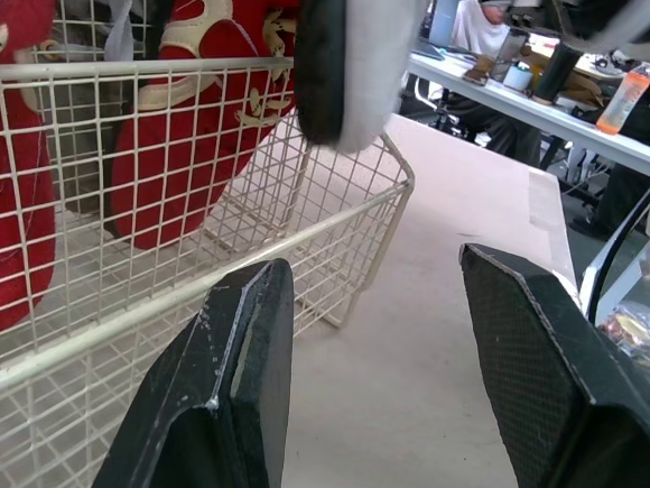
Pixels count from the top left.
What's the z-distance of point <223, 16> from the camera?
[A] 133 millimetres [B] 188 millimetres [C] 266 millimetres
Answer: [B] 188 millimetres
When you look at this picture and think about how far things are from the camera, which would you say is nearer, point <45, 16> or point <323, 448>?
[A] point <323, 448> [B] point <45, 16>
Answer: [B] point <45, 16>
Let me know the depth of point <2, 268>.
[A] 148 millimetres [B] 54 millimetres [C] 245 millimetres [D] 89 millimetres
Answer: [A] 148 millimetres
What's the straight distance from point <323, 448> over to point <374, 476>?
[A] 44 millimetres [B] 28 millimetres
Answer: [B] 28 millimetres
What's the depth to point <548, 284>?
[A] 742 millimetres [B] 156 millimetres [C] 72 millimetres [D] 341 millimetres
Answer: [C] 72 millimetres
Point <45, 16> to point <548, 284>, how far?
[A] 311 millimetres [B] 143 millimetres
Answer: [B] 143 millimetres
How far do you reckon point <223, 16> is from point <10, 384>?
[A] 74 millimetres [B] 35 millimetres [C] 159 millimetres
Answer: [C] 159 millimetres
